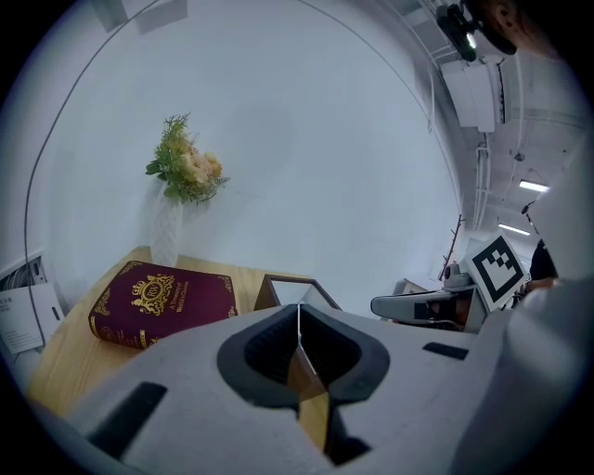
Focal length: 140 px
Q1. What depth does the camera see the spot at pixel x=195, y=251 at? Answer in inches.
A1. 14.3 inches

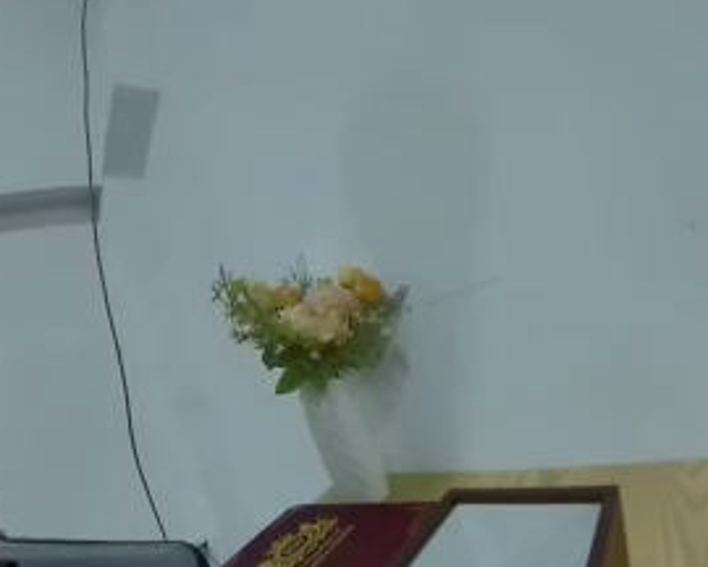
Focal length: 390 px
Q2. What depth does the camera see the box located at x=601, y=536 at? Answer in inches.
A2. 5.8 inches

